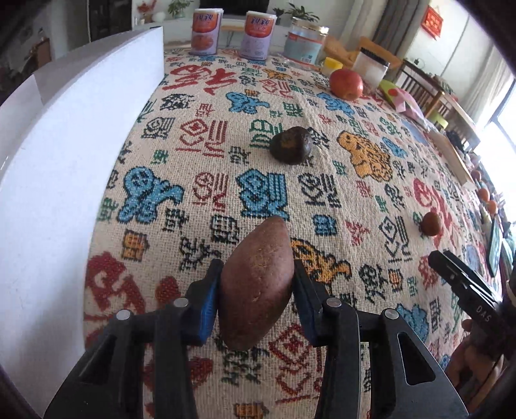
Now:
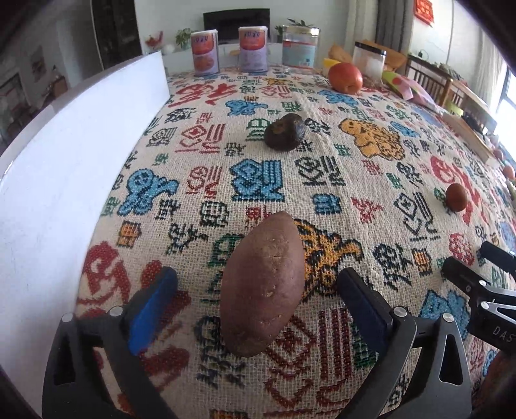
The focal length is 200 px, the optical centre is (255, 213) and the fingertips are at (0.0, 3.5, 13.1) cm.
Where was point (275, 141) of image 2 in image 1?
[282, 155]
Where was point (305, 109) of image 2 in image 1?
[306, 115]
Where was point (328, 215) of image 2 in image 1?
[326, 237]
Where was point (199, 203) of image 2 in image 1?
[208, 216]
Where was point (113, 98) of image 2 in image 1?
[110, 83]
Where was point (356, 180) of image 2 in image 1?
[350, 201]
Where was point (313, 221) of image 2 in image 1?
[313, 242]
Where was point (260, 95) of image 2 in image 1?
[261, 90]
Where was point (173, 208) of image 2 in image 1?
[182, 219]
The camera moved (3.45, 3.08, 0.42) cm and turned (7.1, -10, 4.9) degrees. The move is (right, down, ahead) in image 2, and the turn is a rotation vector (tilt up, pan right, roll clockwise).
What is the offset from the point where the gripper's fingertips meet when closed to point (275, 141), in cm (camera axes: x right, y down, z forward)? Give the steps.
Match in image 1: (282, 155)
Lens distortion: small
With the camera's turn undone = (282, 155) rotated by (-7.1, 10, -4.9) degrees = (313, 176)
Shift in x = 313 - 275 = 38 px
Pixels from centre = 313 - 255 = 58 px
Depth = (focal length * move right - pixels from centre * move ahead) / shift = (200 * 3.45 - 58 * 0.42) / 38 = (690 - 24.36) / 38 = 665.64 / 38 = 17.5 cm
Right of the camera: about 1.9 cm
Down from the camera: about -6.6 cm
Offset = (right, down, depth) - fingertips = (1.9, -6.6, 17.5) - (0.0, 3.5, 13.1) = (1.9, -10.1, 4.4) cm
Between the fingers? no
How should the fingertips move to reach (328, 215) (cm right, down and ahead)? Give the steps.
Match in image 1: (326, 237)
Lens distortion: small
With the camera's turn undone = (326, 237) rotated by (-7.1, 10, -4.9) degrees = (374, 257)
Shift in x = 374 - 328 = 46 px
Pixels from centre = 374 - 255 = 119 px
Depth = (focal length * move right - pixels from centre * move ahead) / shift = (200 * 3.45 - 119 * 0.42) / 46 = (690 - 49.98) / 46 = 640.02 / 46 = 13.9 cm
Right of the camera: about 5.3 cm
Down from the camera: about 0.2 cm
Offset = (right, down, depth) - fingertips = (5.3, 0.2, 13.9) - (0.0, 3.5, 13.1) = (5.3, -3.3, 0.8) cm
Between the fingers? no
